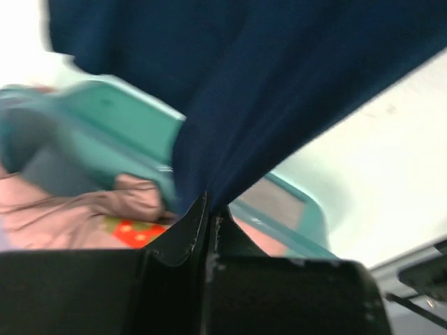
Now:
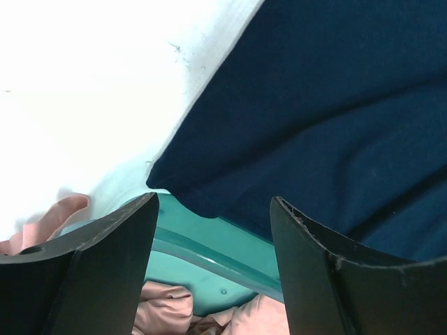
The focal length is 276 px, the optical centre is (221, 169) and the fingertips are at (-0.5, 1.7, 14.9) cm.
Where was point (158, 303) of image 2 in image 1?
[129, 193]
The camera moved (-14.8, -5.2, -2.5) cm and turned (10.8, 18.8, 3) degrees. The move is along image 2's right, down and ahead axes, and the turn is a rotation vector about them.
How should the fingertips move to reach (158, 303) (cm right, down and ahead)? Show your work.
Same point in image 1: (129, 193)
Lens distortion: small
Without the rotation = (129, 193) rotated by (-10.8, -18.8, -3) degrees = (7, 266)
Disparity in x = 7 - 158 = -151 px
Pixels from centre = 7 - 221 = -214 px
Depth = (focal length * move right - pixels from centre * move ahead) / disparity = (276 * (-14.8) - (-214) * (-2.5)) / (-151) = (-4084.8 - 535) / (-151) = -4619.8 / (-151) = 30.6 cm
Right of the camera: about -7.1 cm
Down from the camera: about 15.0 cm
From the fingertips = (right, down, depth) - fingertips = (-7.1, 15.0, 30.6) - (-0.5, 1.7, 14.9) = (-6.6, 13.3, 15.7) cm
Between the fingers? no
